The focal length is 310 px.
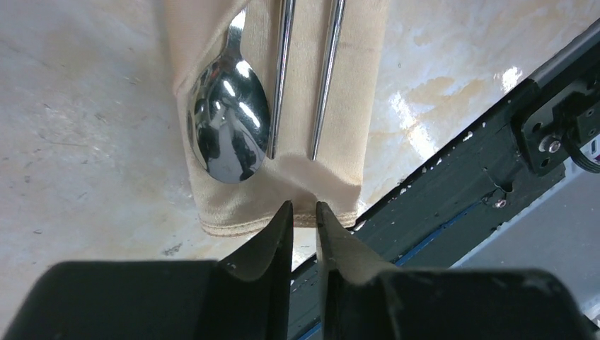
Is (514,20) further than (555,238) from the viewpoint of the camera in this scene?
No

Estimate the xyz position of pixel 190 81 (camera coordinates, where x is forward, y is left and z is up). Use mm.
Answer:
(119, 45, 34)

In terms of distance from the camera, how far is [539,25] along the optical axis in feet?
0.549

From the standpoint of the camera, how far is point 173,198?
0.153 metres

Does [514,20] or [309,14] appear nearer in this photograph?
[309,14]

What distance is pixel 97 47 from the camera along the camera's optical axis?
10.9 cm

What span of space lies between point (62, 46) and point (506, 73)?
218 mm

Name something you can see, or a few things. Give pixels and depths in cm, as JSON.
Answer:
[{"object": "napkin", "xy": [339, 152], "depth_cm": 16.0}, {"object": "spoon", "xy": [228, 124], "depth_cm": 12.2}]

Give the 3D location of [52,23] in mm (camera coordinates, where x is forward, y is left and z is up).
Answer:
(102, 85, 49)

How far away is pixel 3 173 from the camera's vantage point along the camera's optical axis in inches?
4.78

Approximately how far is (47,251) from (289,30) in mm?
154

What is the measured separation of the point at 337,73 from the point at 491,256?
24.9 centimetres

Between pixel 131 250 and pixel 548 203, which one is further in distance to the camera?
pixel 548 203

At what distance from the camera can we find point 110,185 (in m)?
0.138

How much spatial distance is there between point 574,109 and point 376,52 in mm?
149

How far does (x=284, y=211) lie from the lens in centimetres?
12.8

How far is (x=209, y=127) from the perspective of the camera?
12.1 centimetres

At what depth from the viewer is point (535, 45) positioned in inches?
6.86
